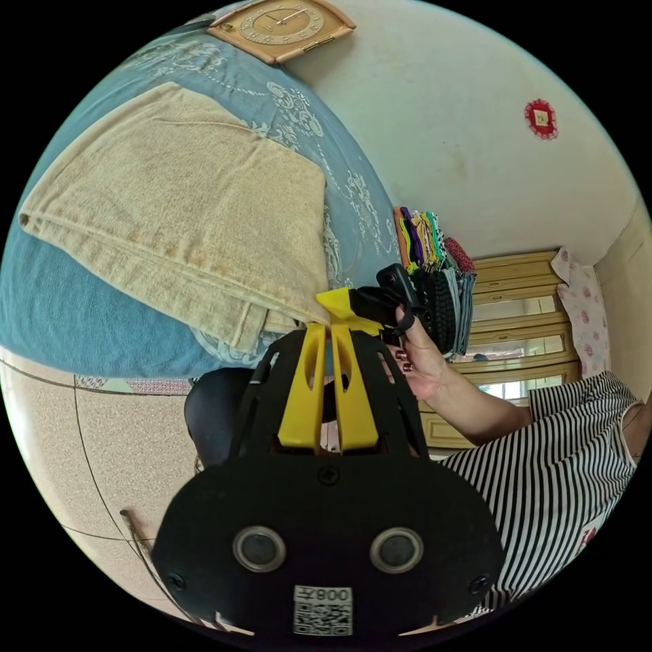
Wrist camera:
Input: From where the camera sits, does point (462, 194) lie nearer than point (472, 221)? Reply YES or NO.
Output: YES
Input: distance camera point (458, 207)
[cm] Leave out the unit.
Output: 108.0
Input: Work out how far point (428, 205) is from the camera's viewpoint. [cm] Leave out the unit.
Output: 113.3
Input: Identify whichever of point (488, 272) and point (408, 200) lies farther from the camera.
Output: point (488, 272)
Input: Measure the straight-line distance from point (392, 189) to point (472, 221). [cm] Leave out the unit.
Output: 79.6
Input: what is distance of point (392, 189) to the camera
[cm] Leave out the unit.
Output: 103.8
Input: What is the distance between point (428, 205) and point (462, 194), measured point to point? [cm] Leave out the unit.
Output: 28.7
